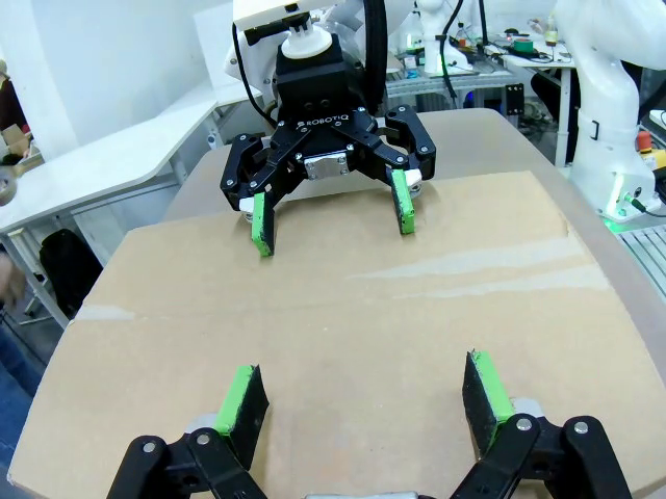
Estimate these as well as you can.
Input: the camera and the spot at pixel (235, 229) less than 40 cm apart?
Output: Yes
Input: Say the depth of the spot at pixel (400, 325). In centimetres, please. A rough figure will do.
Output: About 17 cm from the camera.
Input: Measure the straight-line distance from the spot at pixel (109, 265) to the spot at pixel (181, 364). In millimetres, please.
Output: About 146 mm apart.
